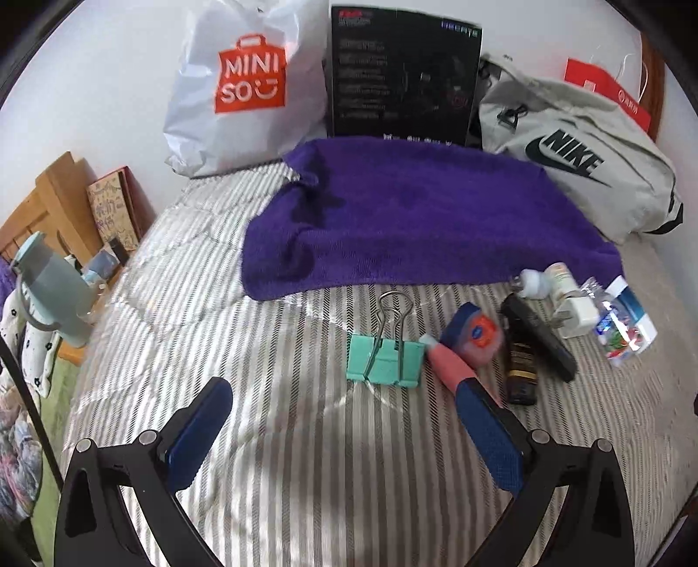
[request] How far into the scene is the purple towel near column 419, row 217, counting from the camera in cm?
[reply] 23.5 centimeters
[request] Estimate the camera's range to the spot at pixel column 529, row 232. I need it in cm.
[reply] 23.0 centimeters
[request] Find the depth of the green binder clip near column 386, row 360. I need it in cm.
[reply] 14.4 centimeters
[request] Camera-wise, the dark bottle near column 521, row 360 or the striped bedding near column 271, row 458, which is closer?
[reply] the striped bedding
[request] What's the distance to the pink tube near column 445, row 364 from the camera position in cm?
[reply] 14.2 centimeters
[request] For this image, determine the depth of the tape dispenser near column 473, row 333. I need it in cm.
[reply] 14.5 centimeters
[request] How far is the dark bottle near column 521, row 360 from the green binder clip near column 386, row 360 in cm?
[reply] 9.0 centimeters
[request] Depth estimate for the spot at pixel column 240, row 334, please. I need it in cm.
[reply] 16.8 centimeters
